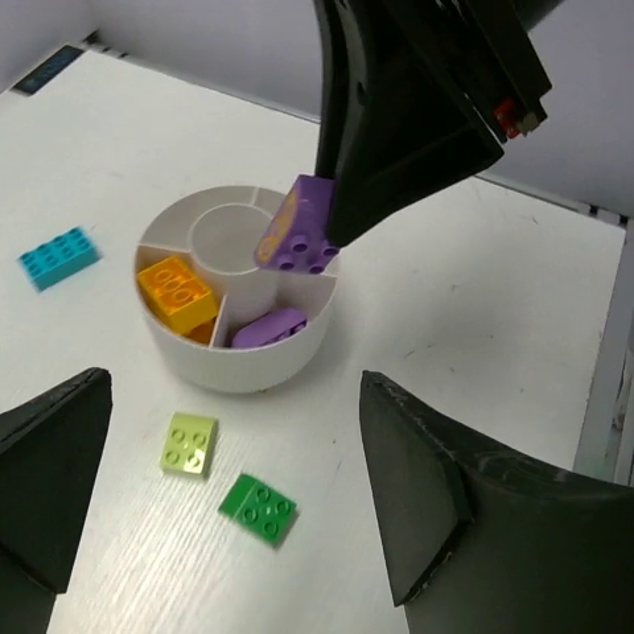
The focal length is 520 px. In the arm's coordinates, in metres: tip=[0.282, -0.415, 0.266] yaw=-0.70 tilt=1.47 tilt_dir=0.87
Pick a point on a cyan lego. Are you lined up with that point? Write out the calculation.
Cyan lego: at (58, 256)
Spot straight below the gripper: (245, 547)
Offset right in the image ≈ -0.172 m
Offset up in the image ≈ 0.240 m
Image right, in the arm's axes = (cos(yaw), sin(yaw)) = (cos(-0.70), sin(-0.70)) = (0.765, -0.644)
Image up, in the arm's axes = (-sin(yaw), cos(yaw)) = (0.644, 0.765)
Move = offset right * image right + offset up * image up = -0.172 * (0.765, -0.644) + 0.240 * (0.644, 0.765) = (0.023, 0.294) m
New position = tip + move = (0.282, -0.415) + (0.023, 0.294) = (0.305, -0.121) m
Distance to move = sqrt(0.023^2 + 0.294^2) = 0.295 m
Lined up (within 0.02 m)? 0.295 >= 0.02, so no
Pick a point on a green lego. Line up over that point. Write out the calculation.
Green lego: at (259, 509)
Spot straight below the gripper: (245, 547)
Offset right in the image ≈ 0.010 m
Offset up in the image ≈ 0.021 m
Image right, in the arm's axes = (cos(yaw), sin(yaw)) = (cos(-0.70), sin(-0.70)) = (0.765, -0.644)
Image up, in the arm's axes = (-sin(yaw), cos(yaw)) = (0.644, 0.765)
Move = offset right * image right + offset up * image up = 0.010 * (0.765, -0.644) + 0.021 * (0.644, 0.765) = (0.021, 0.010) m
New position = tip + move = (0.282, -0.415) + (0.021, 0.010) = (0.303, -0.405) m
Distance to move = sqrt(0.021^2 + 0.010^2) = 0.023 m
Lined up already (within 0.02 m)? 0.023 >= 0.02, so no
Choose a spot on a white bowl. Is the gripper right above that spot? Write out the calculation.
White bowl: at (237, 373)
Spot straight below the gripper: (245, 547)
Offset right in the image ≈ -0.007 m
Offset up in the image ≈ 0.101 m
Image right, in the arm's axes = (cos(yaw), sin(yaw)) = (cos(-0.70), sin(-0.70)) = (0.765, -0.644)
Image up, in the arm's axes = (-sin(yaw), cos(yaw)) = (0.644, 0.765)
Move = offset right * image right + offset up * image up = -0.007 * (0.765, -0.644) + 0.101 * (0.644, 0.765) = (0.060, 0.082) m
New position = tip + move = (0.282, -0.415) + (0.060, 0.082) = (0.342, -0.333) m
Distance to move = sqrt(0.060^2 + 0.082^2) = 0.102 m
Lined up (within 0.02 m)? 0.102 >= 0.02, so no
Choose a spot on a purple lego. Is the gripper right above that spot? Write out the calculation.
Purple lego: at (268, 328)
Spot straight below the gripper: (245, 547)
Offset right in the image ≈ 0.016 m
Offset up in the image ≈ 0.139 m
Image right, in the arm's axes = (cos(yaw), sin(yaw)) = (cos(-0.70), sin(-0.70)) = (0.765, -0.644)
Image up, in the arm's axes = (-sin(yaw), cos(yaw)) = (0.644, 0.765)
Move = offset right * image right + offset up * image up = 0.016 * (0.765, -0.644) + 0.139 * (0.644, 0.765) = (0.102, 0.096) m
New position = tip + move = (0.282, -0.415) + (0.102, 0.096) = (0.384, -0.319) m
Distance to move = sqrt(0.102^2 + 0.096^2) = 0.140 m
Lined up (within 0.02 m)? 0.140 >= 0.02, so no
